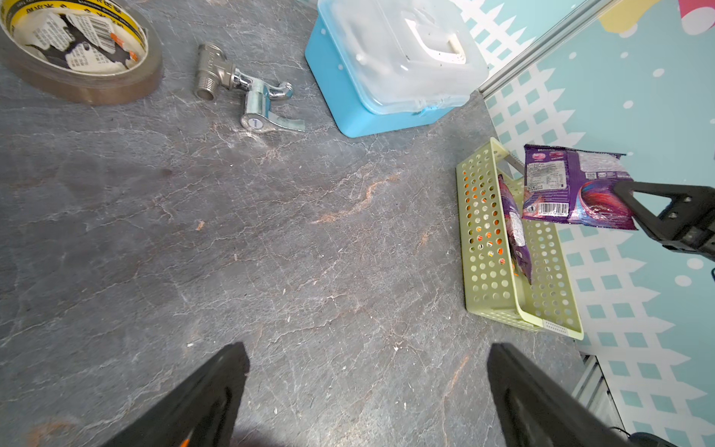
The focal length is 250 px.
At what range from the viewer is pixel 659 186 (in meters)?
0.309

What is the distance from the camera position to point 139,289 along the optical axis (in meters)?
0.194

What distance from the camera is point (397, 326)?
1.027 feet

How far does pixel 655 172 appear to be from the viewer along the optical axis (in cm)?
51.5

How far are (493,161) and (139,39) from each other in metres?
0.475

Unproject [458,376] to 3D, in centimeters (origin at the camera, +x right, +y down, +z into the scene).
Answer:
(13.7, 19.2, 34.5)

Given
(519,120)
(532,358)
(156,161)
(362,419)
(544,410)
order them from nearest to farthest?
(544,410), (156,161), (362,419), (532,358), (519,120)

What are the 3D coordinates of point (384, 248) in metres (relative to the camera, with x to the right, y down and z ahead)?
(0.037, 0.031, 0.339)

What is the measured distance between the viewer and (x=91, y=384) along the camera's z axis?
16.9cm

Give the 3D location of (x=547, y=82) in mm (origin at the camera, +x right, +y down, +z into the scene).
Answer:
(511, -356, 663)

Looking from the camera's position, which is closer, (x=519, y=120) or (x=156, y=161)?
(x=156, y=161)

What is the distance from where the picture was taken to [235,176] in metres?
0.258

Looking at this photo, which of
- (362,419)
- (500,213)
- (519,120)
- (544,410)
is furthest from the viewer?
(519,120)

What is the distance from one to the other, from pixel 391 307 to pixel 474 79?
1.156 ft

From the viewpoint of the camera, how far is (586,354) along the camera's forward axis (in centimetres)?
62.6

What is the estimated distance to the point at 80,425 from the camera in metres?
0.162

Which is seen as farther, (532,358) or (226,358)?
(532,358)

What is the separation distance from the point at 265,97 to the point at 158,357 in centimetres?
23.8

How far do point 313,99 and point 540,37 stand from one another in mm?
680

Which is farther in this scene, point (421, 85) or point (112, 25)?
point (421, 85)

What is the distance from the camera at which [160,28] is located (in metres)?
0.259

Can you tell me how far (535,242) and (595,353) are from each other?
348 millimetres

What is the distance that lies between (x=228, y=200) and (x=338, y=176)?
0.445 feet
